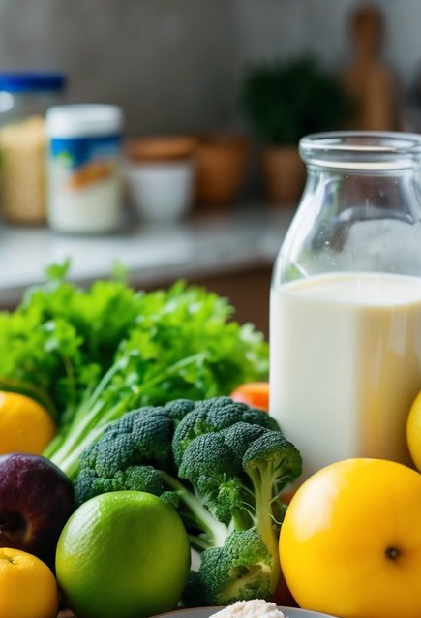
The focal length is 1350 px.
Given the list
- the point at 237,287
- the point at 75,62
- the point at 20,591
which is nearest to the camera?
the point at 20,591

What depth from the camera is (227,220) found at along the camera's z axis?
3200mm

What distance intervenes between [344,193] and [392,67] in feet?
8.30

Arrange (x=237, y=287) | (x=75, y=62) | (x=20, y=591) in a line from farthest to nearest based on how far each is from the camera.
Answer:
(x=75, y=62) → (x=237, y=287) → (x=20, y=591)

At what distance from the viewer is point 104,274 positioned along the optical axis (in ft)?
8.32

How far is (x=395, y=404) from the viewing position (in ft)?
3.62

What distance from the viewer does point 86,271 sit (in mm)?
2524

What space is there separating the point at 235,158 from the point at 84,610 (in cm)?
250

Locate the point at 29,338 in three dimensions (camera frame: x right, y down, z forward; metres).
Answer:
(-0.18, 0.03, 1.35)

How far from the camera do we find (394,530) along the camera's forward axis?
949 millimetres

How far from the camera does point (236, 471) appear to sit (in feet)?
3.33

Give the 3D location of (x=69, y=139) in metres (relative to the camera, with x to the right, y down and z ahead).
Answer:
(-0.30, -0.36, 2.87)

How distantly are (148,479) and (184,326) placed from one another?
0.33 metres

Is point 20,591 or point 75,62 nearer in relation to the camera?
point 20,591

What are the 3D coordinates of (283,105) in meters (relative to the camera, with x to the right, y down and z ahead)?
(0.18, -0.51, 3.42)

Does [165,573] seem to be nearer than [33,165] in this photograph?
Yes

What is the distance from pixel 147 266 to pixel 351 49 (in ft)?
4.19

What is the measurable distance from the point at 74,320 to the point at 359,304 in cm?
38

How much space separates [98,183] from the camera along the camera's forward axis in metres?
2.92

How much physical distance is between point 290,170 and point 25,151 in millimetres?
767

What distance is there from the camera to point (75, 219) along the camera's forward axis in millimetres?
2911

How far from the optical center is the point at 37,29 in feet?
10.8

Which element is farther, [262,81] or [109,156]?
[262,81]
